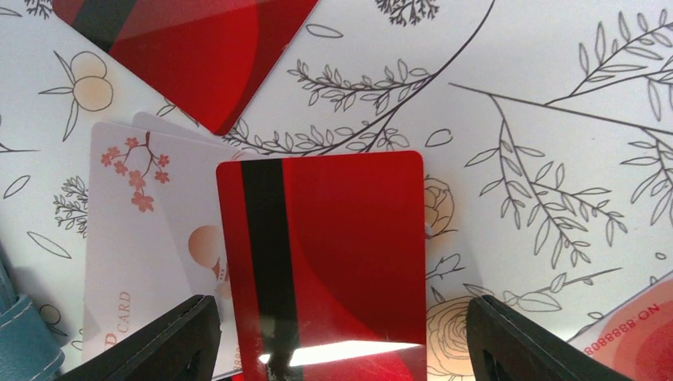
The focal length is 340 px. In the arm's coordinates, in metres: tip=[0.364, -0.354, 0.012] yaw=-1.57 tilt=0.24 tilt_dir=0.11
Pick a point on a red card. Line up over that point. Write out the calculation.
Red card: pixel (323, 212)
Spot straight below the gripper: (344, 308)
Offset right in the image ≈ -0.005 m
Offset up in the image ≈ 0.029 m
Image right, in the arm's axes = (cos(yaw), sin(yaw)) = (cos(-1.57), sin(-1.57)) = (0.001, -1.000)
Image up, in the arm's axes = (-sin(yaw), cos(yaw)) = (1.000, 0.001)
Move = offset right × image right + offset up × image up = -0.005 × (0.001, -1.000) + 0.029 × (1.000, 0.001) = (0.029, 0.005) m
Target = tip + move = (0.364, -0.354) + (0.029, 0.005) = (0.393, -0.349) m
Length of the move = √(0.029² + 0.005²) = 0.029 m
Already lined up (within 0.02 m)? 0.029 ≥ 0.02, so no
